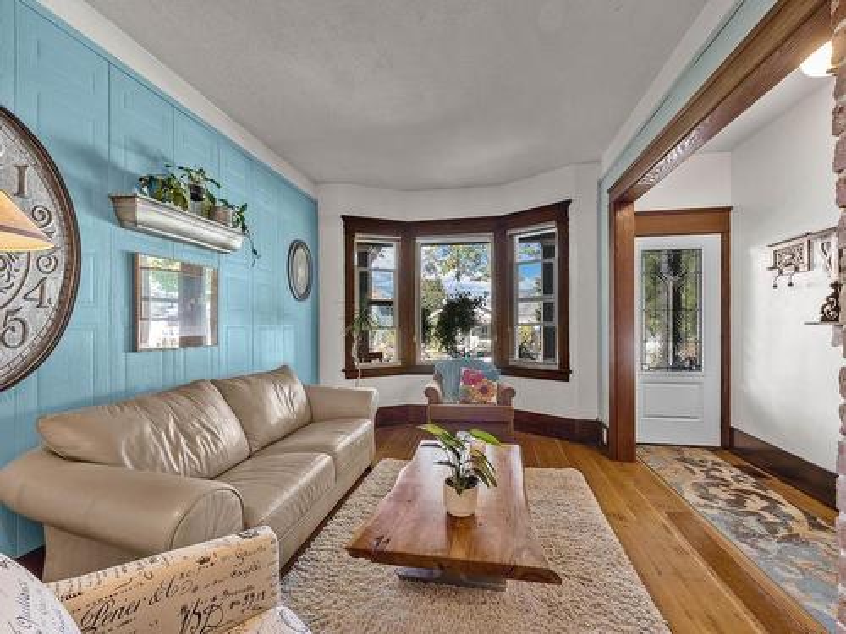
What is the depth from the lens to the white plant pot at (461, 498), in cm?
175.5
